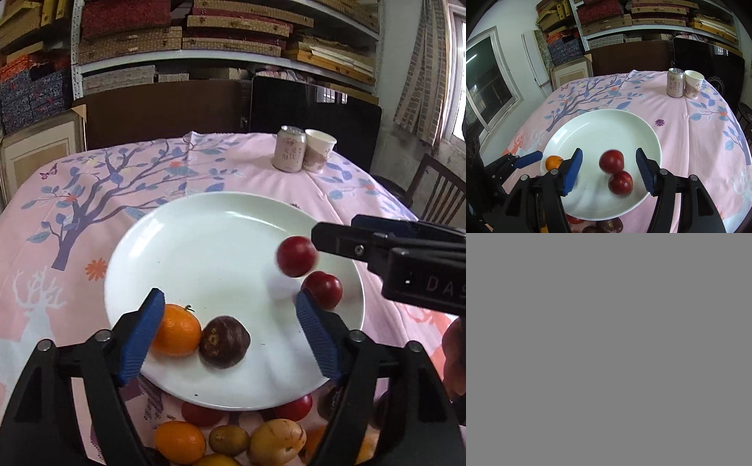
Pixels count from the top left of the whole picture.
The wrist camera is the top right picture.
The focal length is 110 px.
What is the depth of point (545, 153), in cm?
22.5
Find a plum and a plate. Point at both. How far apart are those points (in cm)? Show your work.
Plum: pixel (611, 161), depth: about 15.7 cm
Plate: pixel (591, 129), depth: about 28.6 cm
Gap across the image: about 6.5 cm
Depth gap = 28.6 - 15.7 = 12.9 cm
Total distance = sqrt(gap across the image^2 + depth gap^2) = sqrt(6.5^2 + 12.9^2) = 14.4 cm
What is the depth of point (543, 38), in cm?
100.2
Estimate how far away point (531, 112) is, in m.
1.148
